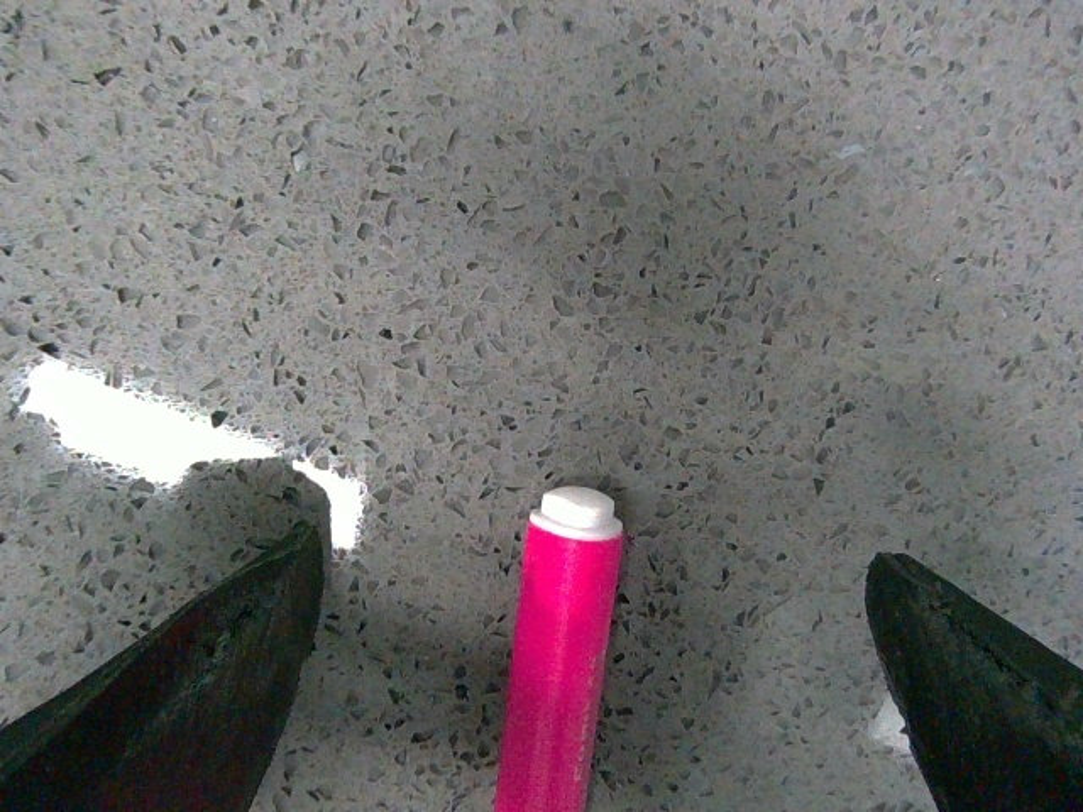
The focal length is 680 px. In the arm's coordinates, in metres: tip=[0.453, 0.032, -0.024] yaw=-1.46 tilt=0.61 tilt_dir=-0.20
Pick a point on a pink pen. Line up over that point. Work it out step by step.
Pink pen: at (577, 533)
Going straight down, the gripper lands at: (594, 565)
Gap right in the picture ≈ -0.004 m
Gap up in the picture ≈ 0.004 m
Picture right, in the arm's axes = (cos(yaw), sin(yaw)) = (cos(-1.46), sin(-1.46)) = (0.111, -0.994)
Picture up, in the arm's axes = (-sin(yaw), cos(yaw)) = (0.994, 0.111)
Move = gap right × picture right + gap up × picture up = -0.004 × (0.111, -0.994) + 0.004 × (0.994, 0.111) = (0.004, 0.004) m
New position = tip + move = (0.453, 0.032) + (0.004, 0.004) = (0.457, 0.036) m
Distance to move = √(0.004² + 0.004²) = 0.006 m
Already lined up (within 0.02 m)? 0.006 < 0.02, so yes
